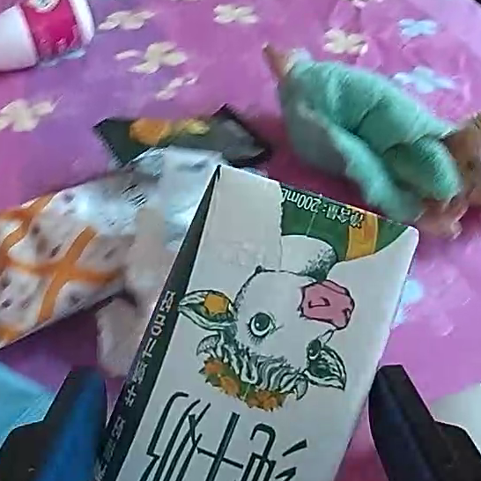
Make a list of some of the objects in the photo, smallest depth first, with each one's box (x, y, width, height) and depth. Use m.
1. green cloth: [278, 60, 184, 164], 0.274 m
2. black snack packet: [95, 106, 177, 61], 0.292 m

